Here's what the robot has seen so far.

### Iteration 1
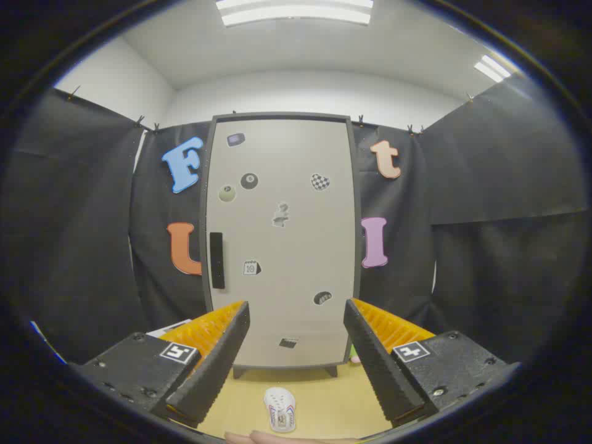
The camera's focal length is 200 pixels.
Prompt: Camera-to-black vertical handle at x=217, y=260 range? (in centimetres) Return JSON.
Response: {"result_cm": 39.4}

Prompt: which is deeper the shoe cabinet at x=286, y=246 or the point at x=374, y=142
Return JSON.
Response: {"result": "point at x=374, y=142"}

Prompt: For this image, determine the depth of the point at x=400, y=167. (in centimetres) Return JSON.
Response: {"result_cm": 91.7}

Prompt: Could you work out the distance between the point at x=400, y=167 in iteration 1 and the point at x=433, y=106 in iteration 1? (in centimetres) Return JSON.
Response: {"result_cm": 140.7}

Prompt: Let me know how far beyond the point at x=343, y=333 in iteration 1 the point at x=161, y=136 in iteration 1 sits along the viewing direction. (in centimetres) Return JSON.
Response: {"result_cm": 60.8}


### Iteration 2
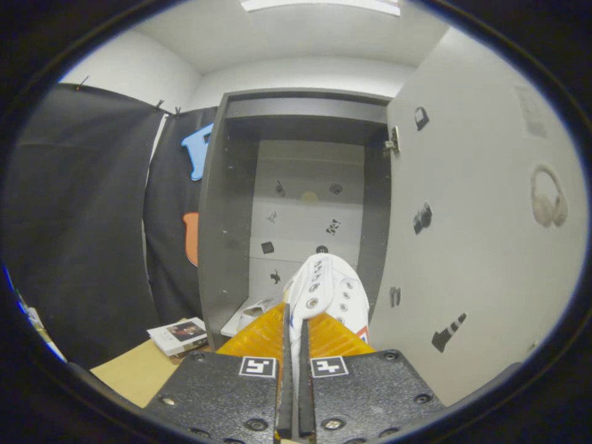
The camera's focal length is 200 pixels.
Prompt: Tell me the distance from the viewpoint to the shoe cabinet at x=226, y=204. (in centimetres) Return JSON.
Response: {"result_cm": 43.8}

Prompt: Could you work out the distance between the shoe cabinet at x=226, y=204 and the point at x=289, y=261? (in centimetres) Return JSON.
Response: {"result_cm": 29.0}

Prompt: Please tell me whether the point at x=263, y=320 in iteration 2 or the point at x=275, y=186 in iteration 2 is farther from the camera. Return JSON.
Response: {"result": "point at x=275, y=186 in iteration 2"}


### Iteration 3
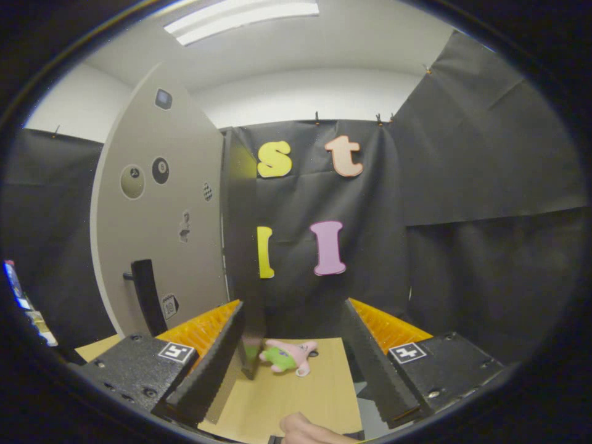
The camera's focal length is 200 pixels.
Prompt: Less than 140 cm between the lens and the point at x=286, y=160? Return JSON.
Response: {"result": true}

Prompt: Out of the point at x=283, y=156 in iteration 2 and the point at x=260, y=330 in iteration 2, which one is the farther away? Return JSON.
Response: {"result": "point at x=283, y=156 in iteration 2"}

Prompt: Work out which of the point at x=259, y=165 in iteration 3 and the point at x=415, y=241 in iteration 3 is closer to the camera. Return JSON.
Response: {"result": "point at x=415, y=241 in iteration 3"}


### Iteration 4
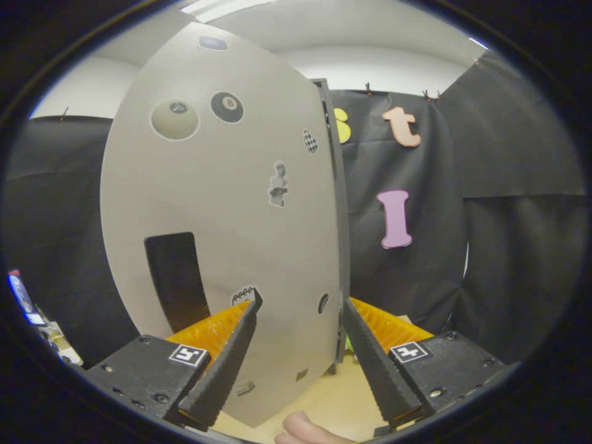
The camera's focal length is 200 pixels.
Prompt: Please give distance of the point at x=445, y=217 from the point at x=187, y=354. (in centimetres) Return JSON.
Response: {"result_cm": 93.9}

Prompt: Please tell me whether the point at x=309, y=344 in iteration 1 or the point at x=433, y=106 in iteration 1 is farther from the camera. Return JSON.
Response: {"result": "point at x=433, y=106 in iteration 1"}

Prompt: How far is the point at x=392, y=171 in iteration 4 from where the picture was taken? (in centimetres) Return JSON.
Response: {"result_cm": 73.6}

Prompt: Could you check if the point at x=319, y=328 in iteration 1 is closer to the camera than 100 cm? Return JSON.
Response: {"result": true}

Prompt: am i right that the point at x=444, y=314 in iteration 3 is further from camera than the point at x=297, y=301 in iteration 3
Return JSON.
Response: {"result": false}

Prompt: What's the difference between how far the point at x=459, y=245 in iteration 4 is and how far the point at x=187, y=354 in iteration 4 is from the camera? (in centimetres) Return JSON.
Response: {"result_cm": 61.8}

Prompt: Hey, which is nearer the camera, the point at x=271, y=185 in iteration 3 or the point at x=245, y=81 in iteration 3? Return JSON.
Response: {"result": "point at x=271, y=185 in iteration 3"}

